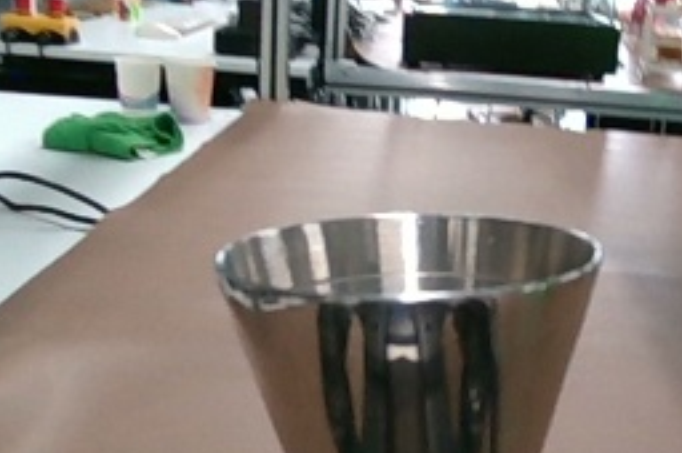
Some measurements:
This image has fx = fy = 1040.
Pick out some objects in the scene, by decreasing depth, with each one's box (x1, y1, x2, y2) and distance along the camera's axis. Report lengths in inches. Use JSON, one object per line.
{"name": "black storage bin", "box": [402, 8, 621, 80], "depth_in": 88.1}
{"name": "paper cup", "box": [115, 56, 160, 112], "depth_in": 59.6}
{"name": "paper cup", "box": [165, 59, 213, 125], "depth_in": 59.4}
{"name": "green cloth", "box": [43, 112, 184, 160], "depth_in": 50.2}

